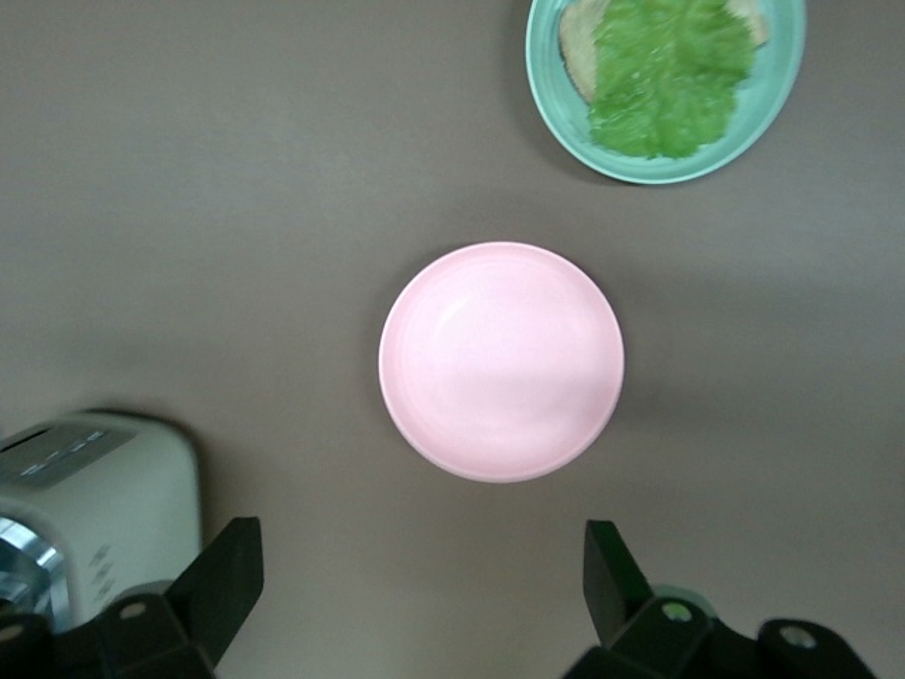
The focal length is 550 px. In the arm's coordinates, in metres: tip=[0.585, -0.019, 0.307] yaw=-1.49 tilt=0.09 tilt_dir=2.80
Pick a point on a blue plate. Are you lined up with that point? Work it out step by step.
Blue plate: at (765, 91)
Where the gripper would land: (458, 357)
Gap right in the picture ~ 0.235 m
Gap up in the picture ~ 0.205 m
Picture right, in the arm's axes = (cos(yaw), sin(yaw)) = (cos(-1.49), sin(-1.49)) = (0.081, -0.997)
Picture up, in the arm's axes = (-sin(yaw), cos(yaw)) = (0.997, 0.081)
Move = gap right * picture right + gap up * picture up = 0.235 * (0.081, -0.997) + 0.205 * (0.997, 0.081) = (0.223, -0.218) m
Target = tip + move = (0.585, -0.019) + (0.223, -0.218) = (0.808, -0.237) m
Distance to move = sqrt(0.223**2 + (-0.218)**2) = 0.312 m
Lined up (within 0.02 m)? 0.312 >= 0.02, so no
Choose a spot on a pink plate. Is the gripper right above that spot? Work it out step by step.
Pink plate: at (501, 343)
Where the gripper would land: (458, 357)
Gap right in the picture ~ 0.037 m
Gap up in the picture ~ 0.012 m
Picture right, in the arm's axes = (cos(yaw), sin(yaw)) = (cos(-1.49), sin(-1.49)) = (0.081, -0.997)
Picture up, in the arm's axes = (-sin(yaw), cos(yaw)) = (0.997, 0.081)
Move = gap right * picture right + gap up * picture up = 0.037 * (0.081, -0.997) + 0.012 * (0.997, 0.081) = (0.015, -0.036) m
Target = tip + move = (0.585, -0.019) + (0.015, -0.036) = (0.600, -0.055) m
Distance to move = sqrt(0.015**2 + (-0.036)**2) = 0.039 m
Lined up (within 0.02 m)? 0.039 >= 0.02, so no
